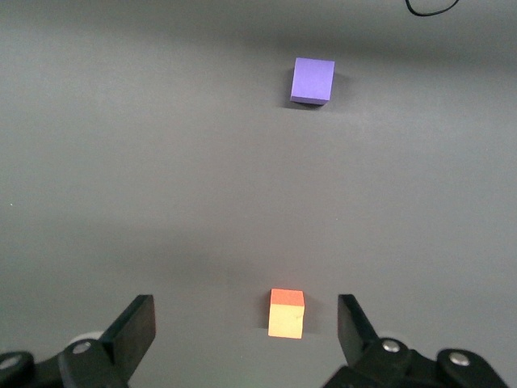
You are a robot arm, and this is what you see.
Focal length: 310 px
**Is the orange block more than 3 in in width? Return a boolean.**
false

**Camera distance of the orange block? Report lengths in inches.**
21.8 in

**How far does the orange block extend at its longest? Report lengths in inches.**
3.2 in

